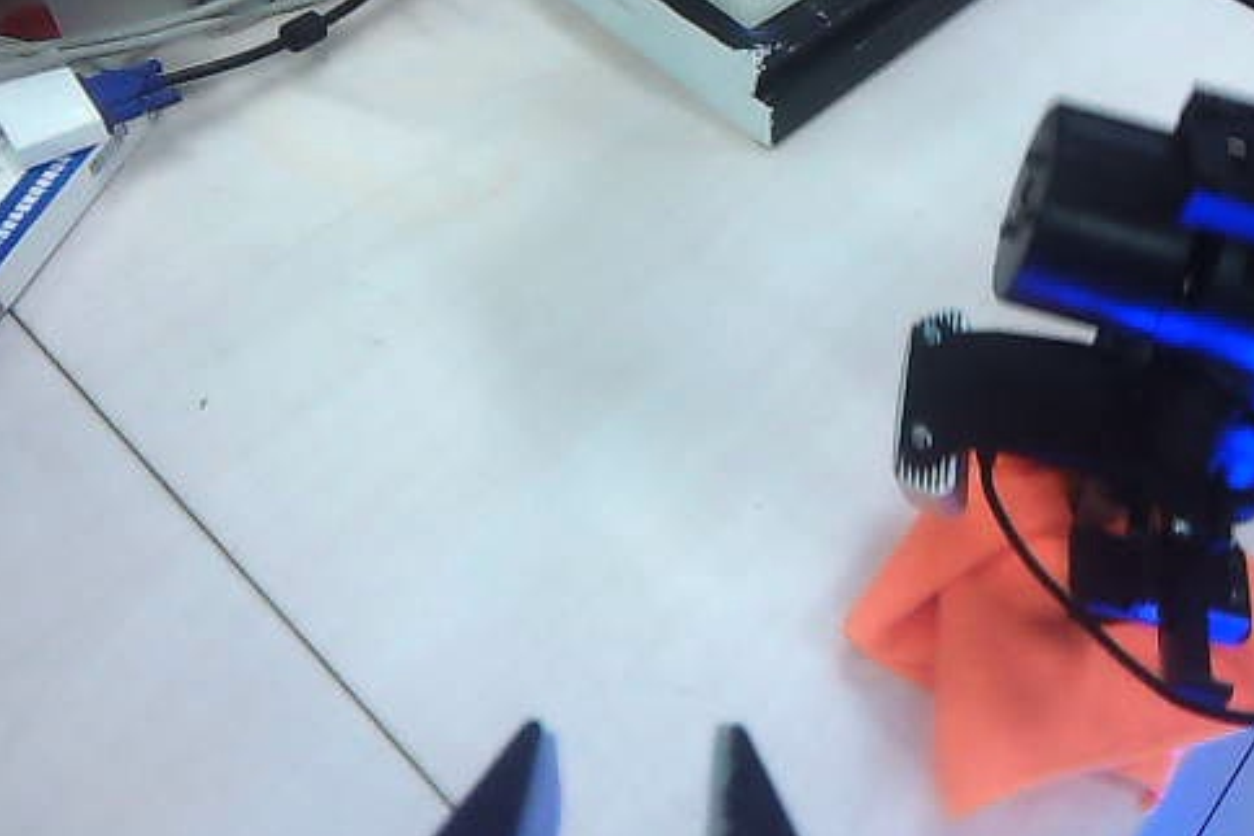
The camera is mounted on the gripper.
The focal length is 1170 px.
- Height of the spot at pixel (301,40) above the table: 2.0 cm
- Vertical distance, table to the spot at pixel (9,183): 2.4 cm
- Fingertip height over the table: 35.6 cm
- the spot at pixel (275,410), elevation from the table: 0.0 cm
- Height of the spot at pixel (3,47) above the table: 3.2 cm
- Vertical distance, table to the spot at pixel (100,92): 3.5 cm
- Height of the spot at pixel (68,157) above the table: 2.2 cm
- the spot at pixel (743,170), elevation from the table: 0.0 cm
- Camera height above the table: 45.5 cm
